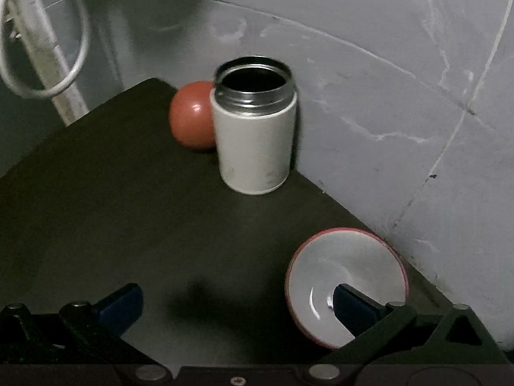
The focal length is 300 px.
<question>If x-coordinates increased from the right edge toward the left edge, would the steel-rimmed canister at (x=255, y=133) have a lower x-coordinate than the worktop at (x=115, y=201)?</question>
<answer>Yes.</answer>
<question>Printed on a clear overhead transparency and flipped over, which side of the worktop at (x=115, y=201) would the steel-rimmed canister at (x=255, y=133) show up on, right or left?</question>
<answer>Left.</answer>
